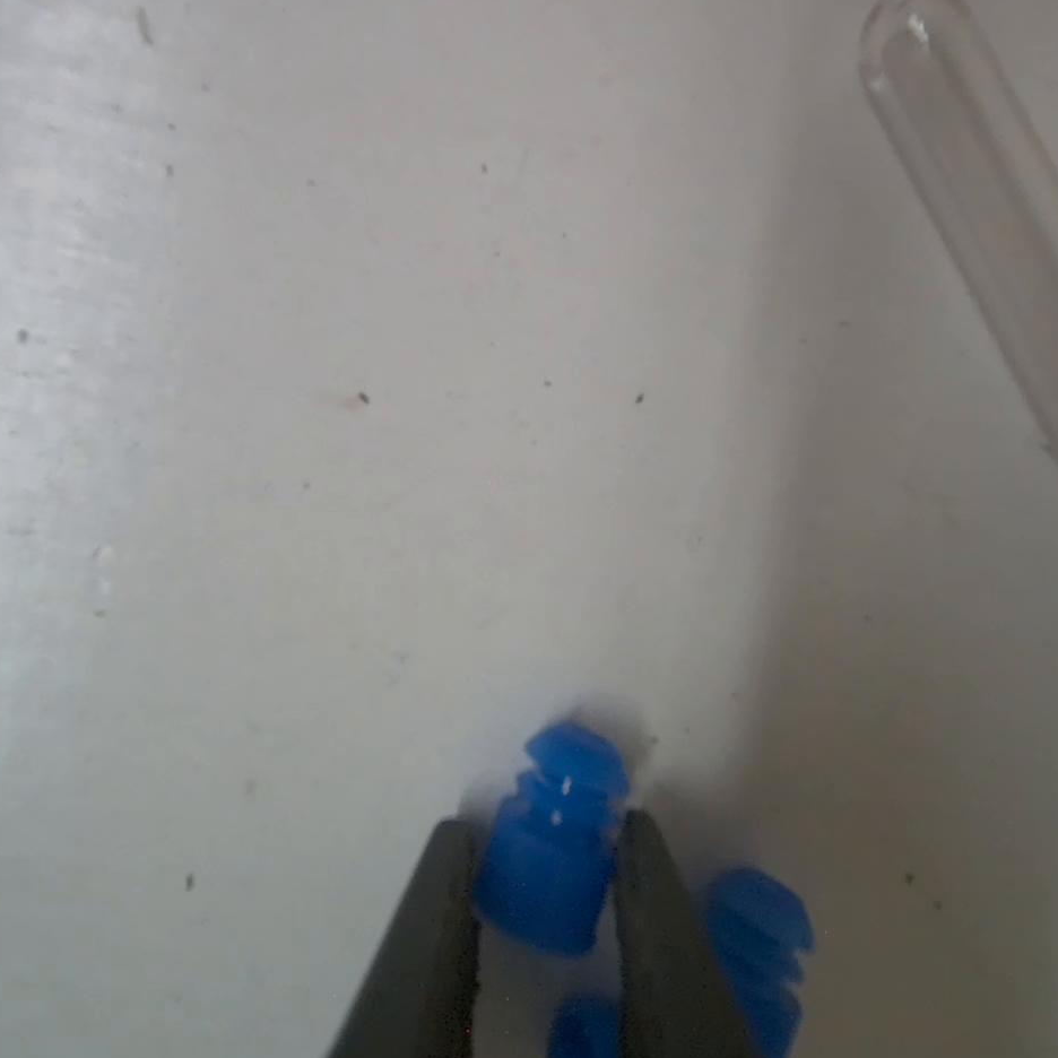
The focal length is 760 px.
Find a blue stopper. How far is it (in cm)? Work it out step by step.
Pixel: (549, 847)
Edges: (494, 820), (613, 851)
Apparent span = √((613 - 494)² + (851 - 820)²) = 123 px
True span ≈ 1.5 cm
Distance from the camera = focal length × true span / apparent span = 760 × 1.5 / 123 = 9.3 cm
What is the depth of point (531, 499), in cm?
10.1
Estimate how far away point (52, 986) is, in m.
0.092
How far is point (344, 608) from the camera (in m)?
0.097
